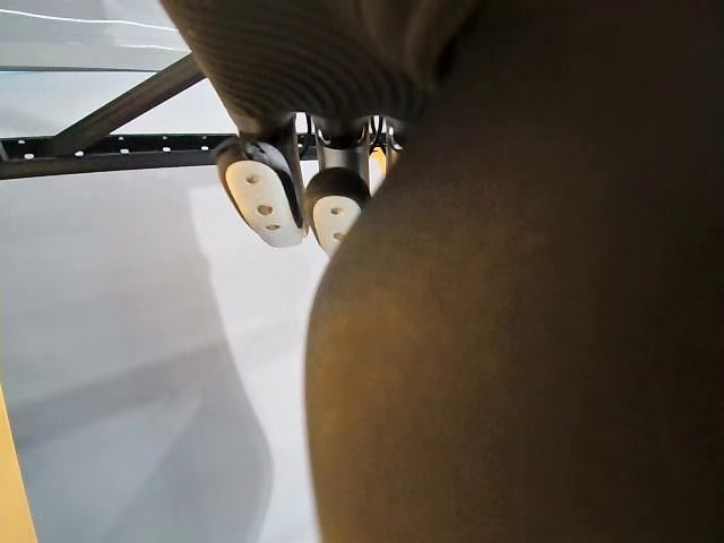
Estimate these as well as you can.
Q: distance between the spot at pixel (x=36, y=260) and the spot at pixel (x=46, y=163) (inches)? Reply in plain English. Estimated: 10.4 inches.
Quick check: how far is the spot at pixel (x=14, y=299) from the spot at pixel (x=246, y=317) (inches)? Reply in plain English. Looks like 14.6 inches.
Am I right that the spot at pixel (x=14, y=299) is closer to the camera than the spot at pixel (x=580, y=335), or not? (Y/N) N
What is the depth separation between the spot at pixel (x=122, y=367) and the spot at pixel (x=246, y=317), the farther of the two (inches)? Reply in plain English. I'd say 5.3 inches.
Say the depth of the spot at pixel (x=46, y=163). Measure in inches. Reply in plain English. 16.9 inches from the camera.
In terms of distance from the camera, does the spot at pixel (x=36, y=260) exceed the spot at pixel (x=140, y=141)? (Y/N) Y
